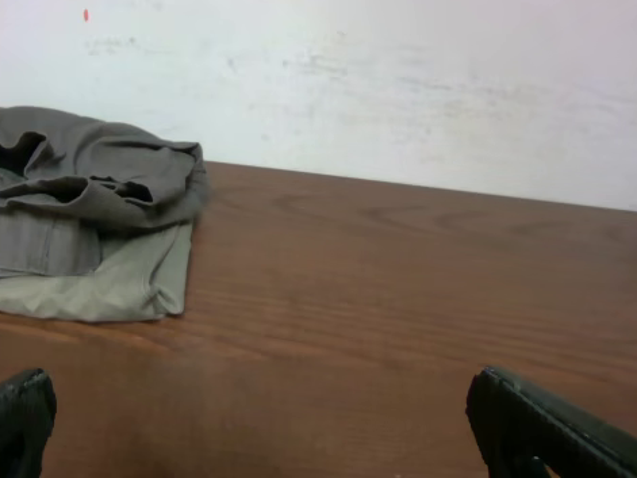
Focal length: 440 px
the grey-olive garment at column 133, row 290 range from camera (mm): 311
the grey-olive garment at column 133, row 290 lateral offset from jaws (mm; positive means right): -92
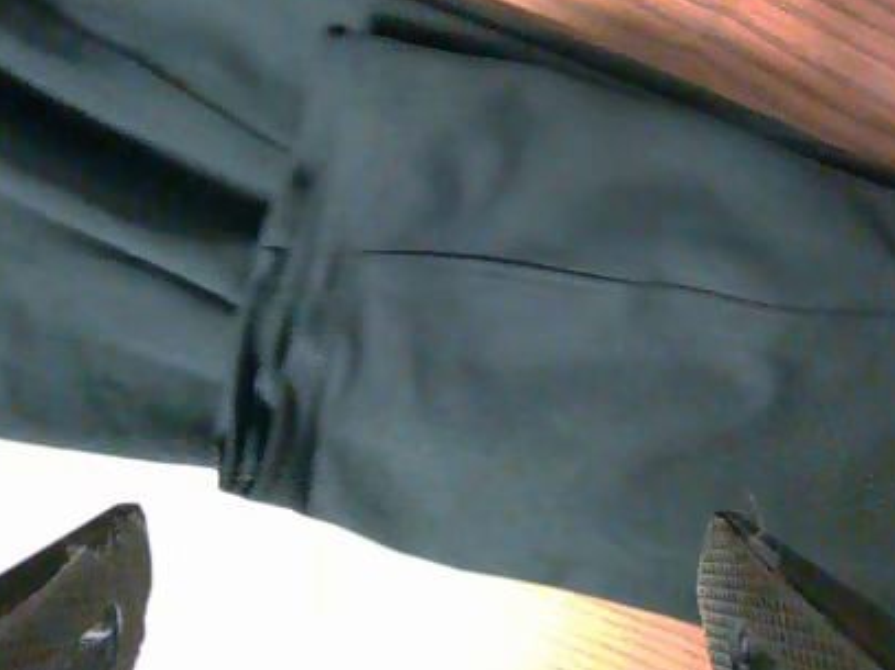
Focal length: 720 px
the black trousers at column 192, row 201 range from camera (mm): 193
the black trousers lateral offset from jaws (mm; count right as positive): -64
